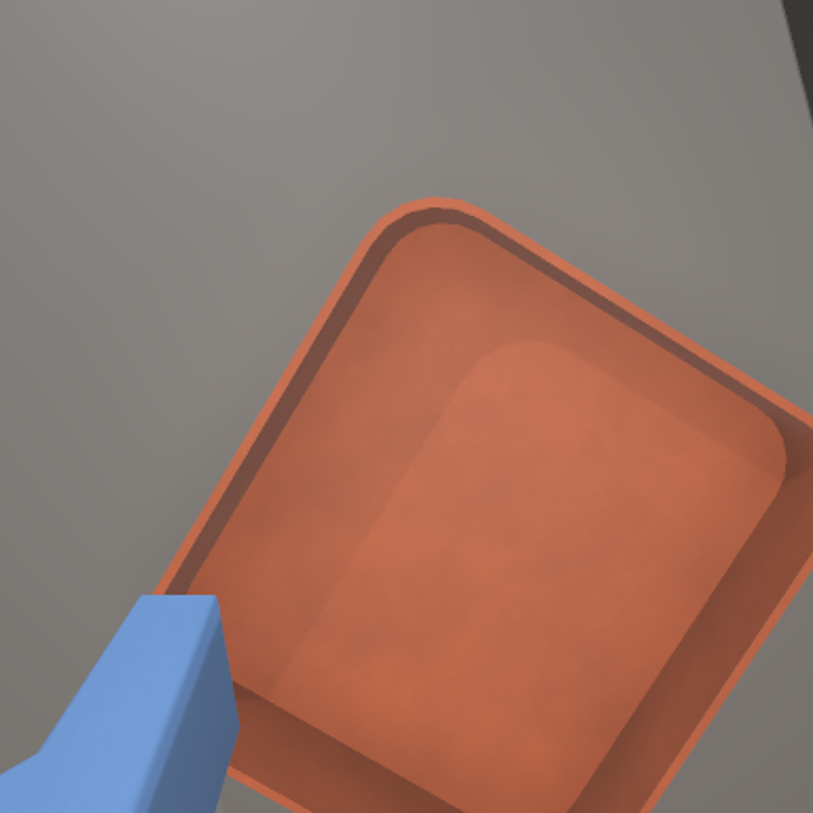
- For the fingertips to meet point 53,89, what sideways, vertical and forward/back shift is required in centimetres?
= left 21.0, up 0.2 and forward 37.7
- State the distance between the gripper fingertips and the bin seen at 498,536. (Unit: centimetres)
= 35.4
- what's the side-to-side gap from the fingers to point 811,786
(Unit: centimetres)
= right 16.8
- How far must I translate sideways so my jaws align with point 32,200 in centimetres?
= left 22.3
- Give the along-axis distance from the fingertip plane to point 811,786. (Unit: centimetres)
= 24.2
